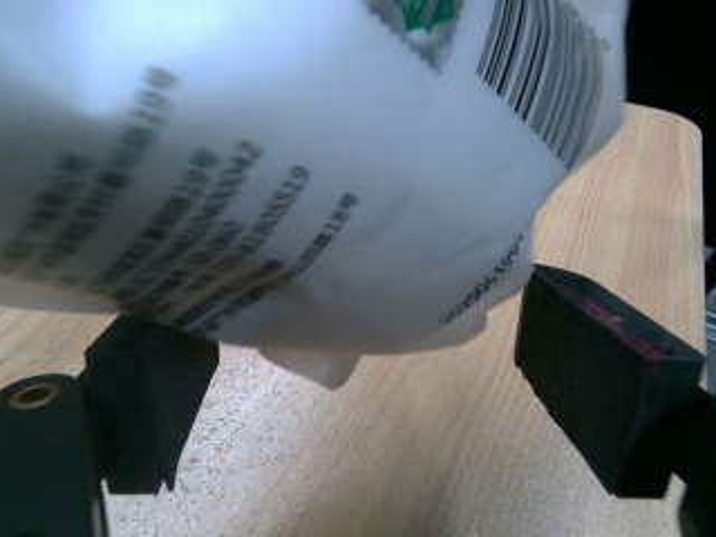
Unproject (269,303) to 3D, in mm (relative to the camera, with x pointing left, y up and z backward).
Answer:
(12, -5, -67)

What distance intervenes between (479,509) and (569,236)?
0.135 meters

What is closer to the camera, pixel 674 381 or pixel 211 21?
pixel 211 21

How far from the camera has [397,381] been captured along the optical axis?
157mm

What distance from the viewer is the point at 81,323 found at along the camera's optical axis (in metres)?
0.162

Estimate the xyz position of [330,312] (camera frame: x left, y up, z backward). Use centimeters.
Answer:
(0.4, -0.6, -7.0)

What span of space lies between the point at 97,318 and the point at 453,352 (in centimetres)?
12.4

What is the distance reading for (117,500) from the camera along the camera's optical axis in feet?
0.398

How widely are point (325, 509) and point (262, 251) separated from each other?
0.095 m

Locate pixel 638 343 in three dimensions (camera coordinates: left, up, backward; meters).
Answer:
(-0.040, -0.011, -0.072)

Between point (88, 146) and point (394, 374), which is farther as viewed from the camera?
point (394, 374)

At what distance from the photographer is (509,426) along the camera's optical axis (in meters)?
0.149

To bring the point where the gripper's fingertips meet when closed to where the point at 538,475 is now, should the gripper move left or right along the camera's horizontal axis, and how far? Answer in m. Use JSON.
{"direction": "right", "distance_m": 0.049}

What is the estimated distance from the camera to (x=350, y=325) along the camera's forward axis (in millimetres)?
73

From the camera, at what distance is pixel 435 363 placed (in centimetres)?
16.3

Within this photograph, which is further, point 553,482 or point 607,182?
point 607,182

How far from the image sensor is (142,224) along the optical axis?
47 millimetres

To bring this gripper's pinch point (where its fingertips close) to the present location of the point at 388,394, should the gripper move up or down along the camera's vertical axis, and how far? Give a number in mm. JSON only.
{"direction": "down", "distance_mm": 32}

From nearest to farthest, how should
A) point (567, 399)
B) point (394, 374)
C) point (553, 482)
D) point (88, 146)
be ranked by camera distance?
1. point (88, 146)
2. point (567, 399)
3. point (553, 482)
4. point (394, 374)

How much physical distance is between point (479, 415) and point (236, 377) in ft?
0.251

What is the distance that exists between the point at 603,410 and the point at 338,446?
0.081 meters

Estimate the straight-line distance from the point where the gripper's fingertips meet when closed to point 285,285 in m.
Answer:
0.052

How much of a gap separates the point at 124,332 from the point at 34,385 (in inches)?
0.51

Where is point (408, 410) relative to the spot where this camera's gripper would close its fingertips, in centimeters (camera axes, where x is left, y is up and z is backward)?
(-1.4, -3.6, -3.5)

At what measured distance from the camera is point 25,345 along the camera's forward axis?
153 millimetres

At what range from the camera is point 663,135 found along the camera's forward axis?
305mm

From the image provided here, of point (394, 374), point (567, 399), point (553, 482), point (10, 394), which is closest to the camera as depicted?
point (10, 394)
